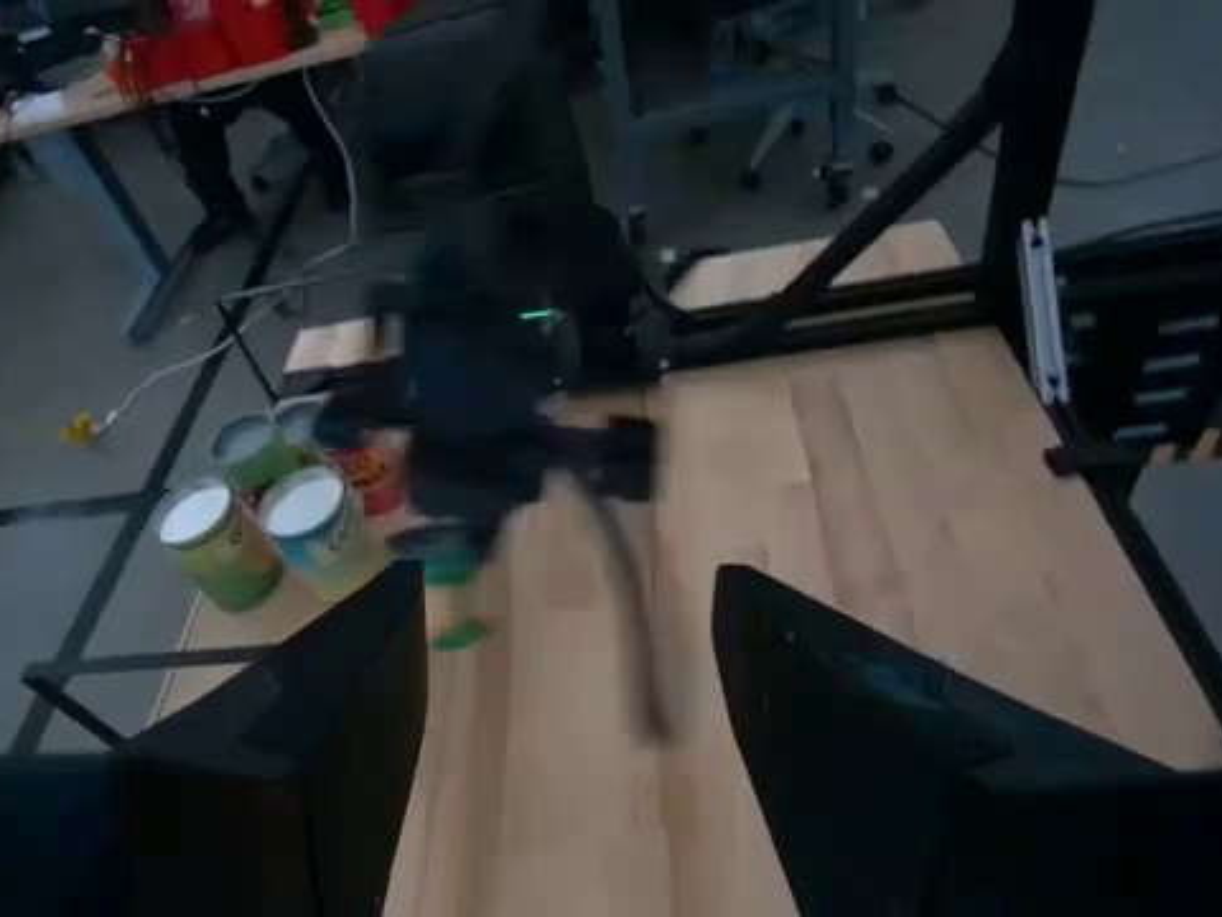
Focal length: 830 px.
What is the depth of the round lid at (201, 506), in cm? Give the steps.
Physical span ≈ 6.4 cm
Opposite edges: (164, 544), (224, 485)
Span in the image = √((224 − 164)² + (544 − 485)²) = 84 px
Distance from the camera = focal length × physical span / span in the image = 830 × 6.4 / 84 = 63.2 cm
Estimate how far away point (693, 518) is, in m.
0.705
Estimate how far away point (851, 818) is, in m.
0.074
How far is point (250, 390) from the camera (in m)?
2.538
